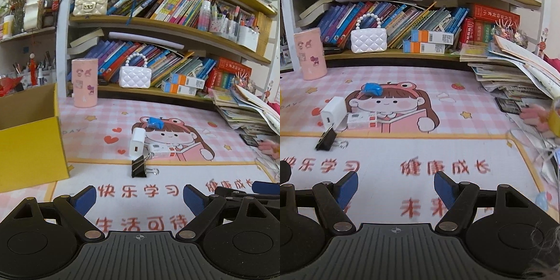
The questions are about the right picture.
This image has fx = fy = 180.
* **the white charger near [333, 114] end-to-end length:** 6.5 cm
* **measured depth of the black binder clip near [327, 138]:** 27.8 cm
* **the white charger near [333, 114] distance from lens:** 29.6 cm
